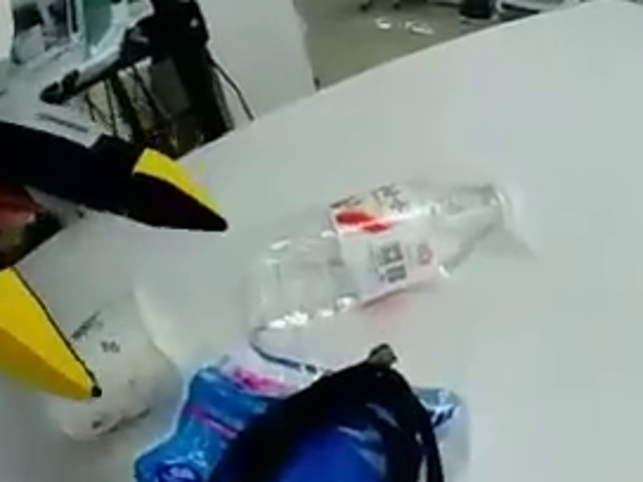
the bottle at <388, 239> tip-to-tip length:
15.3 cm
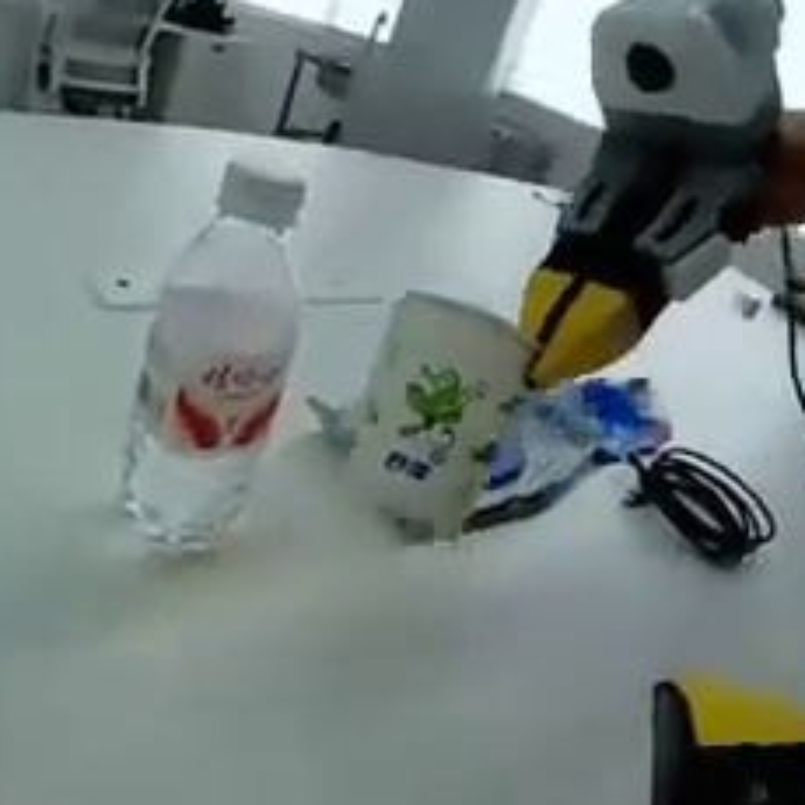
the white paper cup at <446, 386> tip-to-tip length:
9.1 cm
